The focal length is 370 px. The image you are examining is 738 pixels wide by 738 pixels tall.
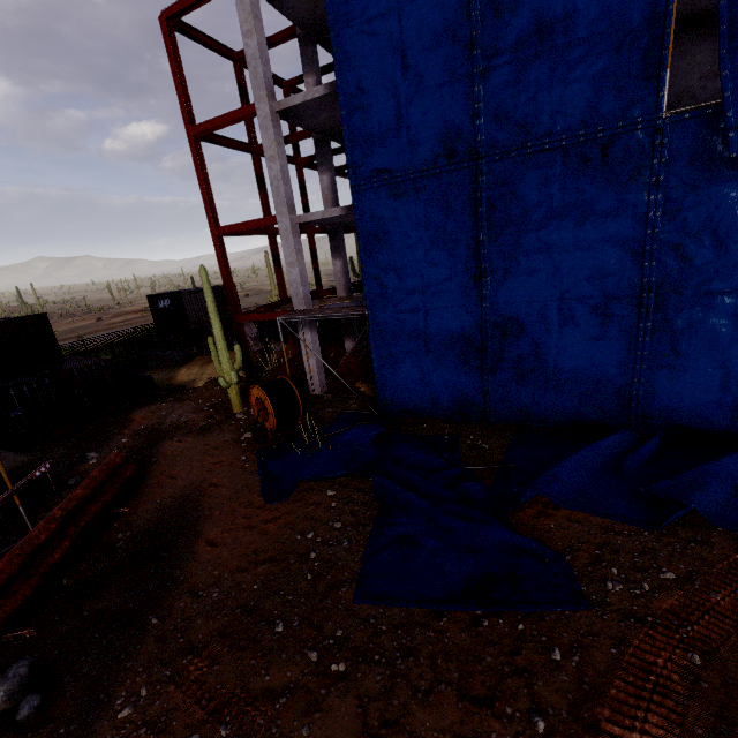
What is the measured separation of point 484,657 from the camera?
5547 millimetres

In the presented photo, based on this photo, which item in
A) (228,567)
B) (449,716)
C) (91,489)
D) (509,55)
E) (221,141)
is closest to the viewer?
(449,716)

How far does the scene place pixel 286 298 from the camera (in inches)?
772

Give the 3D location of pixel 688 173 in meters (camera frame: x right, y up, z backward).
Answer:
(7.36, 4.50, -8.49)

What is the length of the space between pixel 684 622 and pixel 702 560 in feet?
5.11

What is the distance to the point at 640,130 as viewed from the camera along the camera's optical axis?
8.59 metres

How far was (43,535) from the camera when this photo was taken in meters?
8.28

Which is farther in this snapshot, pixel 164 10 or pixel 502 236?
pixel 164 10

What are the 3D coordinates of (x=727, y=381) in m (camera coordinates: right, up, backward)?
(9.18, -0.31, -9.46)

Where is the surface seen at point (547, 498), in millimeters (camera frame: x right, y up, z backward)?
(4164, -3032, -8625)

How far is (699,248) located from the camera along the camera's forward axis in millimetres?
8844

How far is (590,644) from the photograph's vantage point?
5.54 m

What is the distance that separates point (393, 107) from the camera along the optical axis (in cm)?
1051

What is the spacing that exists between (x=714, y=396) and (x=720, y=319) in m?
2.03

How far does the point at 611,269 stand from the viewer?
9.67 m

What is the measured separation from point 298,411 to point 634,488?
9.86 meters

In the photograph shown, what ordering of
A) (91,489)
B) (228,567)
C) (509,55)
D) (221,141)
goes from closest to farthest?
(228,567), (509,55), (91,489), (221,141)

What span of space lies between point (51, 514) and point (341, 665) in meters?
7.93

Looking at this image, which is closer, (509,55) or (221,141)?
(509,55)

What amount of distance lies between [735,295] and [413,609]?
33.7 feet

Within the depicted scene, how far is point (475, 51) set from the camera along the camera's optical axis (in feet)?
30.7

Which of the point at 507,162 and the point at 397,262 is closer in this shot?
the point at 507,162

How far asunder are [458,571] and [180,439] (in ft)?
38.4
